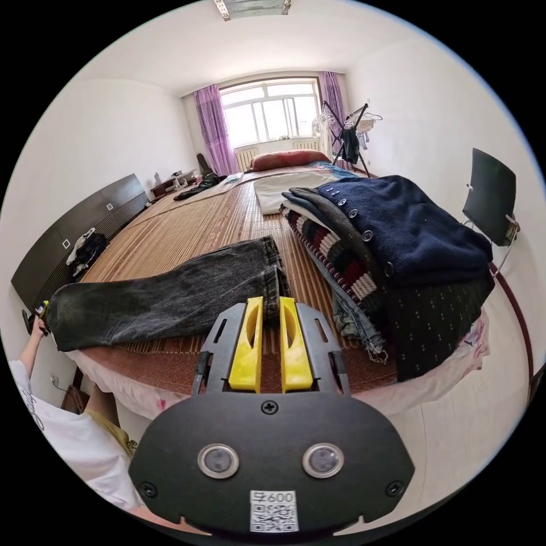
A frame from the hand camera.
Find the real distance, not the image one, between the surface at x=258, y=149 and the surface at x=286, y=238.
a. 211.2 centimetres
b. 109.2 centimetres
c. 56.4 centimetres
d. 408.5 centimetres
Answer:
d
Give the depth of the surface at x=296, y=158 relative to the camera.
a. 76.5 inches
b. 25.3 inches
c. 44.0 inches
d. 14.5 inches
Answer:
c
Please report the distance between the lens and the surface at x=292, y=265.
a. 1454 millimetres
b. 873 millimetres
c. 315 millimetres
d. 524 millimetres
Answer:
c
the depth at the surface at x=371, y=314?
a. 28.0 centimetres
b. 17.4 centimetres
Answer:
b
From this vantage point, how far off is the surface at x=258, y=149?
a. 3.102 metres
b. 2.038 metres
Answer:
a
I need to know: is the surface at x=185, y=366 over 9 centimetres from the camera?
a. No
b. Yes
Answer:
b
